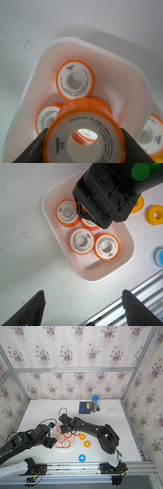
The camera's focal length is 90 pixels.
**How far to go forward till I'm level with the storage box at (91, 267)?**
0.151 m

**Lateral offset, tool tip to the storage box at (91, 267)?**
0.014 m right

